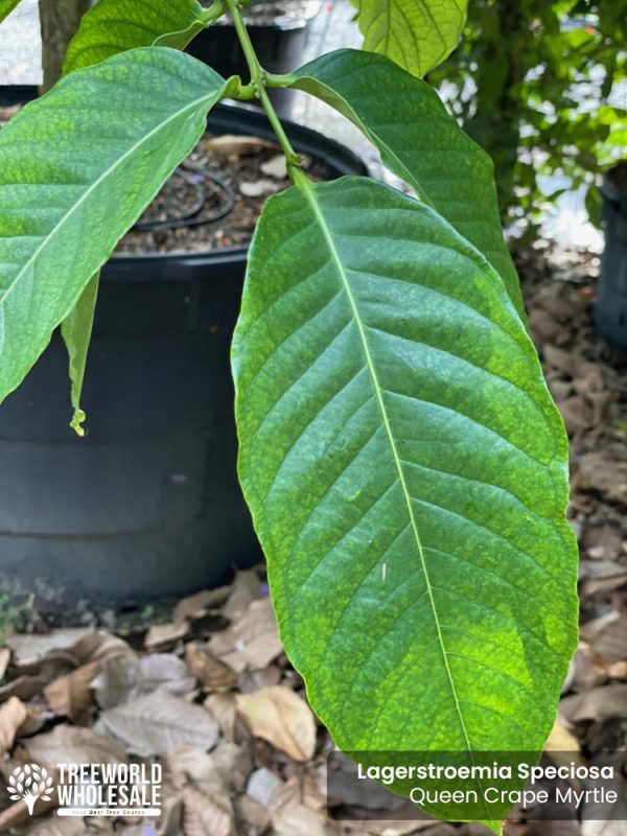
Guess how far the surface at (344, 537) is from the lens.
[1] 0.91 m
[2] 0.51 m
[3] 0.29 m
[4] 0.17 m
-> 1
Which of the surface at (411, 377) and the dried brown leaf on ground seen at (159, 724) is at the front, depth-wise?
[1] the dried brown leaf on ground seen at (159, 724)
[2] the surface at (411, 377)
-> 2
Is the camera more than 0.94 m away from the surface at (129, 607)?
[1] No
[2] Yes
-> 2
How far does the camera sit from the surface at (123, 341)?
[1] 1.59 m
[2] 0.89 m
[3] 2.84 m
[4] 0.49 m
-> 1
